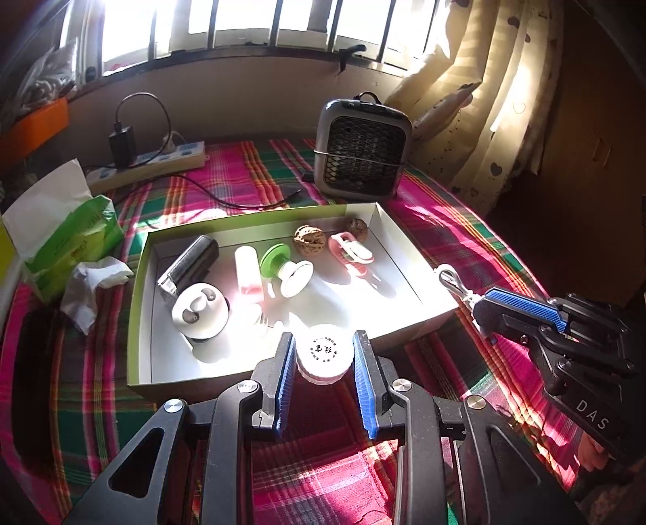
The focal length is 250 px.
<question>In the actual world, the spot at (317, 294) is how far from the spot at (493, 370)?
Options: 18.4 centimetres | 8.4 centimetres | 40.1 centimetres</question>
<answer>18.4 centimetres</answer>
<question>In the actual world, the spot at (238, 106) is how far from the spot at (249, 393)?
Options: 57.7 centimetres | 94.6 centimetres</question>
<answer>57.7 centimetres</answer>
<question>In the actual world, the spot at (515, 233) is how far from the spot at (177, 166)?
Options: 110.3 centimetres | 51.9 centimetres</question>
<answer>110.3 centimetres</answer>
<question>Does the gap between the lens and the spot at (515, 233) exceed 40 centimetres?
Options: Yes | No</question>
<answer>Yes</answer>
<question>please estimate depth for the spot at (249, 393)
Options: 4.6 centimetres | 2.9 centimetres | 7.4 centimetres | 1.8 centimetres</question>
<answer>7.4 centimetres</answer>
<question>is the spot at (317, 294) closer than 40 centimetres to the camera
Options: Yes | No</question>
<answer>Yes</answer>
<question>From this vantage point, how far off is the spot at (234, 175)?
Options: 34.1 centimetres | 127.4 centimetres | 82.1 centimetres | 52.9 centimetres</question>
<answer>34.1 centimetres</answer>
